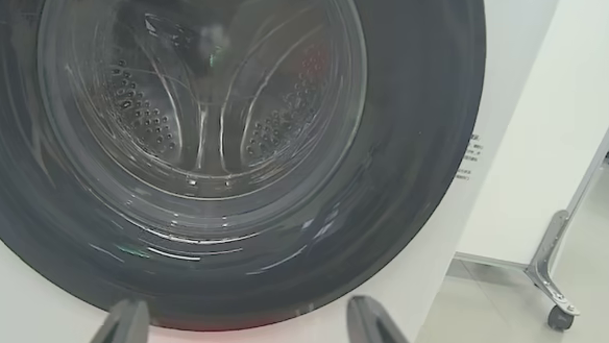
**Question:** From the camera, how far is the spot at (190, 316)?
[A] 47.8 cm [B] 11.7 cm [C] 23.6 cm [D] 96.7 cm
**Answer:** [A]

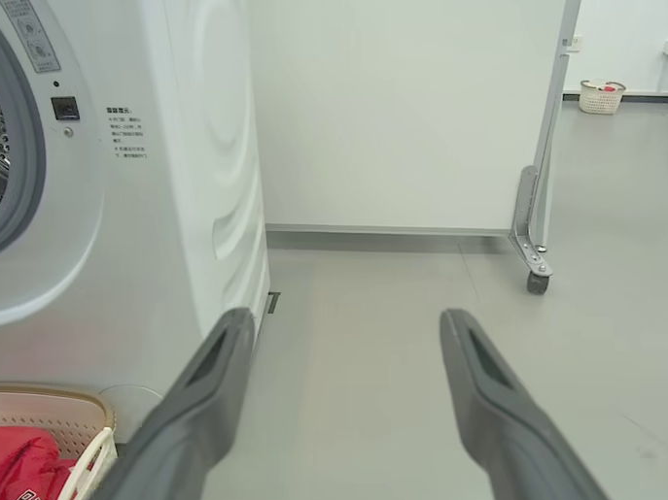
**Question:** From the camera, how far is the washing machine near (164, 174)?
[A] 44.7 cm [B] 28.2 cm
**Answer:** [A]

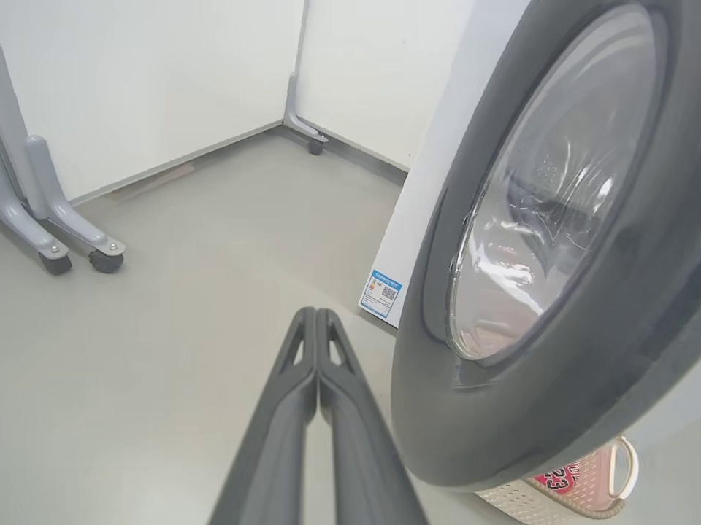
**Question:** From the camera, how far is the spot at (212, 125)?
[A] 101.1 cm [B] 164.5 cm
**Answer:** [A]

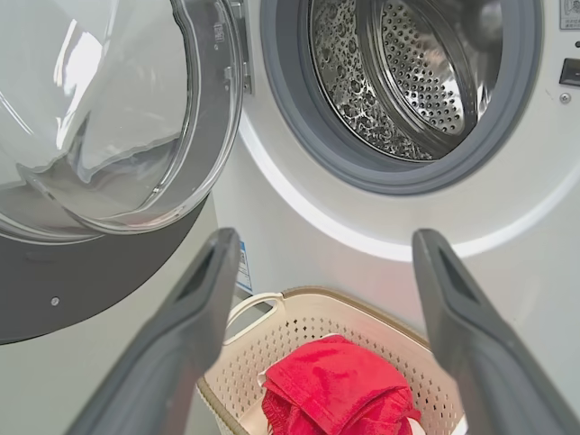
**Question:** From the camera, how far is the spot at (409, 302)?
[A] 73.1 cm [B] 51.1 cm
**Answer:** [B]

